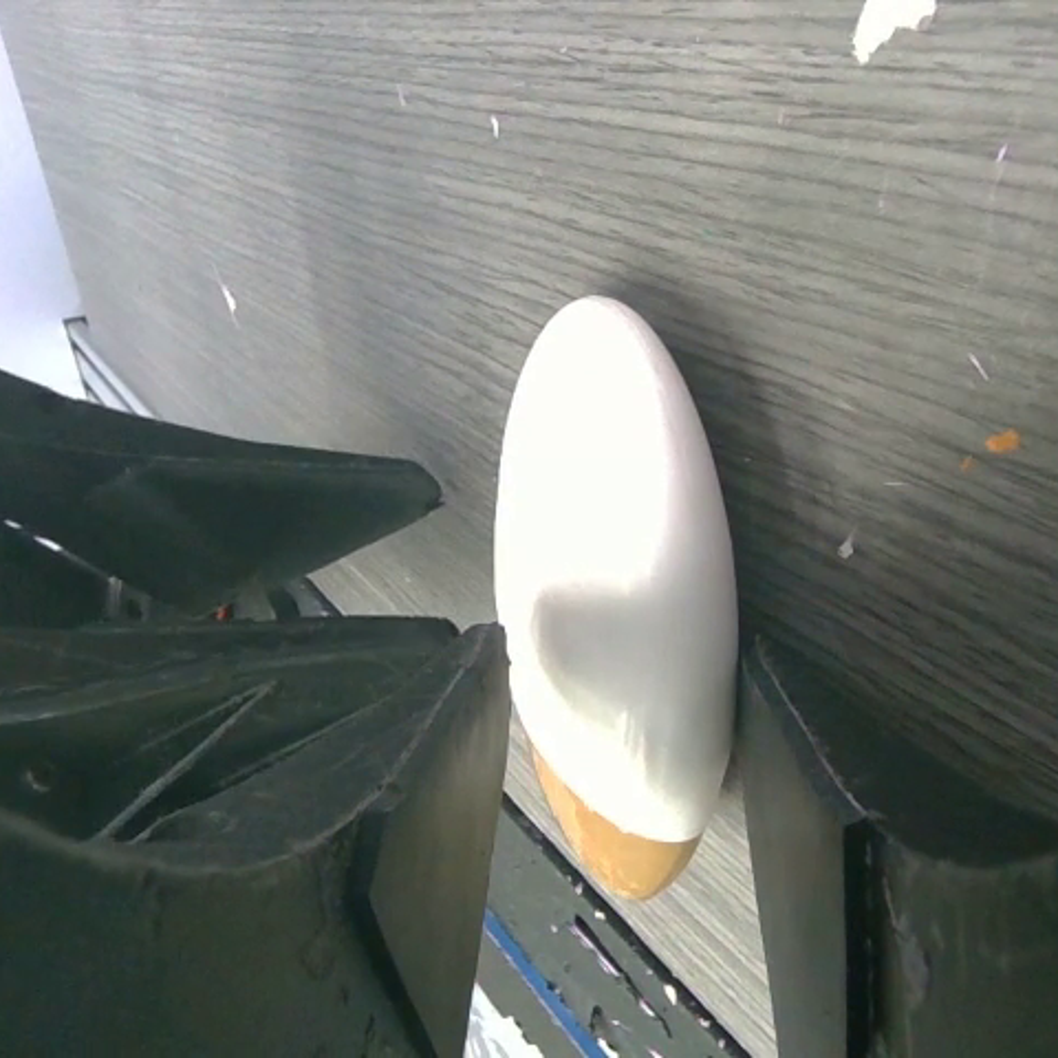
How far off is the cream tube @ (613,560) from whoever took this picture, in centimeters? Roughly 13.5 centimeters.
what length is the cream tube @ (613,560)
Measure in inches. Roughly 3.8 inches.
